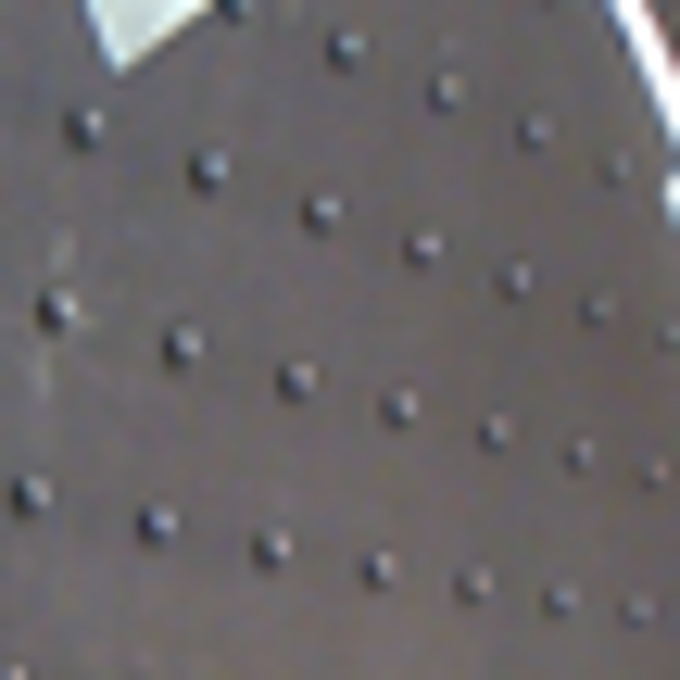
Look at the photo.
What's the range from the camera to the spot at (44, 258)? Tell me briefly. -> The spot at (44, 258) has a depth from the camera of 8.9 inches.
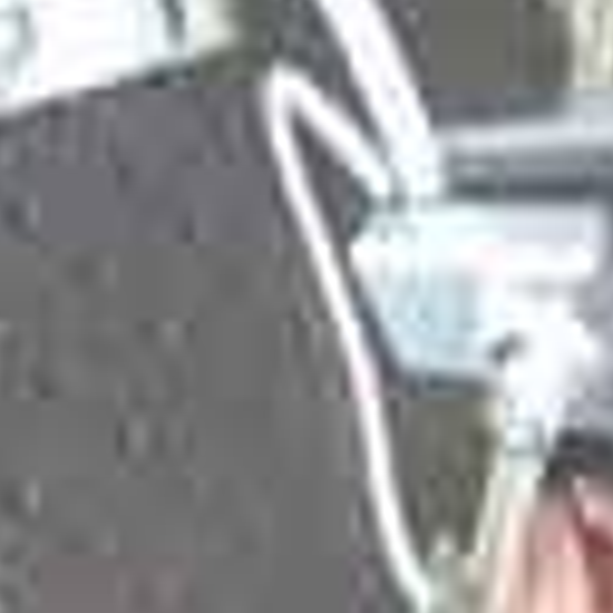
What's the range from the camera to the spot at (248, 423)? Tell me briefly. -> The spot at (248, 423) has a depth from the camera of 12.1 inches.
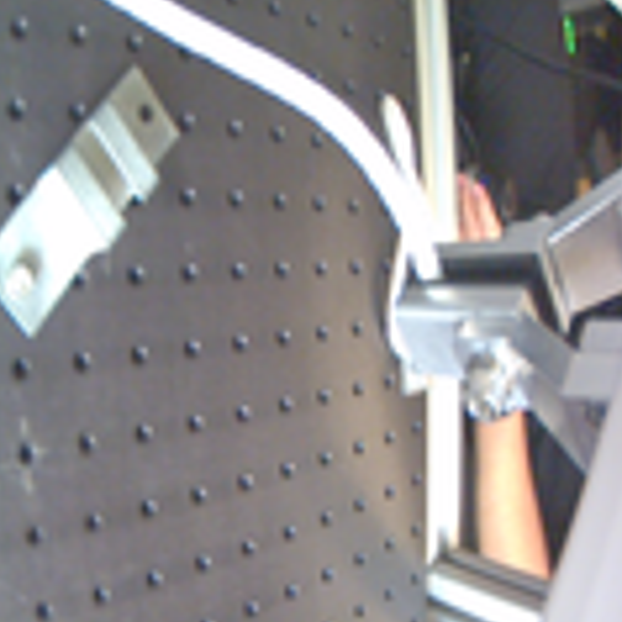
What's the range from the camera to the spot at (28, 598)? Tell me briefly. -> The spot at (28, 598) has a depth from the camera of 7.5 inches.
